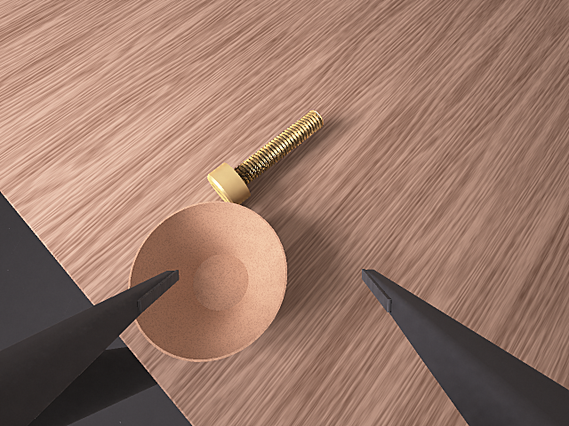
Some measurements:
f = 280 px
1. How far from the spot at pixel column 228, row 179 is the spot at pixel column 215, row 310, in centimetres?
~10.8 cm
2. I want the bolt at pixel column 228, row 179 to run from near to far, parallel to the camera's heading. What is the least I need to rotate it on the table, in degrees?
~49°
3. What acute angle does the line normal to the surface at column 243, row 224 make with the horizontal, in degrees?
~36°
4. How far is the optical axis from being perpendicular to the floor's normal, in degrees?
~68°
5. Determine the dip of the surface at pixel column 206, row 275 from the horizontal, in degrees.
~0°
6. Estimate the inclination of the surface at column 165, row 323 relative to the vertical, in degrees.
~37°
